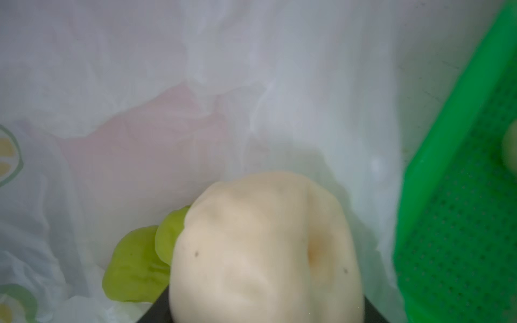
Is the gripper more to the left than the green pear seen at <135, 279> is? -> nope
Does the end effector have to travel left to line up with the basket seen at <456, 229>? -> nope
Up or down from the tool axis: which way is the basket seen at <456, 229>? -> down
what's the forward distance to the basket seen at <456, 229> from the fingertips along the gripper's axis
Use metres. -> 0.057 metres
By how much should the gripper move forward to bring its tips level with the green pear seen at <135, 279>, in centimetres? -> 4.1 centimetres
